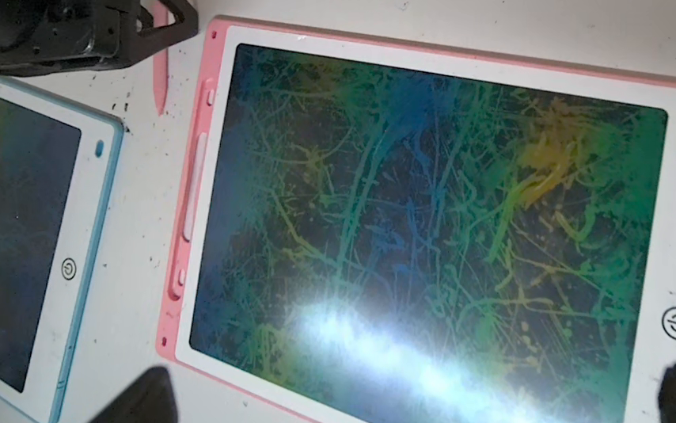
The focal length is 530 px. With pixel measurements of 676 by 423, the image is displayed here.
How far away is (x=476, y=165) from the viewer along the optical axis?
25.3cm

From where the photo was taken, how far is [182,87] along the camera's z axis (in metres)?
0.328

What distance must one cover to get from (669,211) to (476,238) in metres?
0.086

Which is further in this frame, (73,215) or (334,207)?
(73,215)

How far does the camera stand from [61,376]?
0.383 meters

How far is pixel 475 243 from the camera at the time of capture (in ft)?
0.843

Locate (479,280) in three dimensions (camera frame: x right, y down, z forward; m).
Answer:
(0.069, 0.029, 0.258)

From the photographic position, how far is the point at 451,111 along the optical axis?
0.839 ft

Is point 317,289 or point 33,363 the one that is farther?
point 33,363

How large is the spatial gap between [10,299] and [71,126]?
118 mm

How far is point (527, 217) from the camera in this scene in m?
0.245

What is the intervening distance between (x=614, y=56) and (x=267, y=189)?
7.48 inches

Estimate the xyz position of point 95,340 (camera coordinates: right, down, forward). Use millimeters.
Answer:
(-146, 69, 372)

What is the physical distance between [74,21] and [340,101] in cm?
12.7

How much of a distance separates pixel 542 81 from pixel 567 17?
0.030m

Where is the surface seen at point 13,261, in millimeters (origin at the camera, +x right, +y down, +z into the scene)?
(-213, 25, 400)

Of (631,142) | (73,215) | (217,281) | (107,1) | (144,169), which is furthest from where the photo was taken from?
(73,215)

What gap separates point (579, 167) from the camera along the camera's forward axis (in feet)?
0.762

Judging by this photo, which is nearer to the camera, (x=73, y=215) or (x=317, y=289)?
(x=317, y=289)

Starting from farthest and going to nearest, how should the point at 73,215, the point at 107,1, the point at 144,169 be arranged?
the point at 73,215 > the point at 144,169 > the point at 107,1

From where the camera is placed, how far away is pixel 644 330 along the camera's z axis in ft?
0.753

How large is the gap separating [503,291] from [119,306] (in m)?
0.235

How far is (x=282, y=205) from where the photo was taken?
30.1 centimetres
